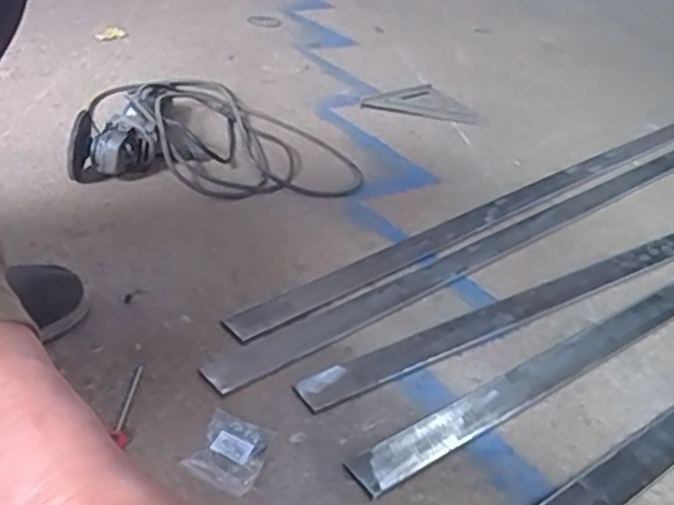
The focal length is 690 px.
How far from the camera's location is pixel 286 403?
62.8cm

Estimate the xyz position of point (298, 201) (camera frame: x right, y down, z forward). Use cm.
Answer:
(-5.3, -7.0, 94.7)

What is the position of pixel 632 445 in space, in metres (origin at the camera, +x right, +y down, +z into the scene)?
(0.269, 0.176, 0.633)

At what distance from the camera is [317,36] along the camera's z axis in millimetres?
1693

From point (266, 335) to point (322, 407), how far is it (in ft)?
0.359

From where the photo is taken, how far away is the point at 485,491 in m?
0.573

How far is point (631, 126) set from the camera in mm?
1335

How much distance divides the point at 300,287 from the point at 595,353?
32.3 centimetres

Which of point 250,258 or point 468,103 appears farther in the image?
point 468,103

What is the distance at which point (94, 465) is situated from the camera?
0.222m

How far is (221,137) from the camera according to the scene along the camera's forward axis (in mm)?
1124

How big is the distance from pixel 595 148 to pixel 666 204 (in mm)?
204

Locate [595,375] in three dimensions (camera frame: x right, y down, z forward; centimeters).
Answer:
(26.7, 12.8, 71.9)

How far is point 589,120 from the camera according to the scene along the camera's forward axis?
135.7cm

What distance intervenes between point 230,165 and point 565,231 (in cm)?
48.9

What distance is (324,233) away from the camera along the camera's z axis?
2.930 ft

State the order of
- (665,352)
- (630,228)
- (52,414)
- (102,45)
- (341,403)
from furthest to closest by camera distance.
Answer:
(102,45) → (630,228) → (665,352) → (341,403) → (52,414)

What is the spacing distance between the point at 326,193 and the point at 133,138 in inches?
10.93

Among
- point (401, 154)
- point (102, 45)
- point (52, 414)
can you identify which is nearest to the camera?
point (52, 414)

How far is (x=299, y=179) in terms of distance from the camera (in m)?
1.002

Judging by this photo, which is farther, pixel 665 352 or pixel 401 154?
pixel 401 154

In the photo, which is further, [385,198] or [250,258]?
[385,198]

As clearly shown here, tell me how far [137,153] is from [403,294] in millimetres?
428
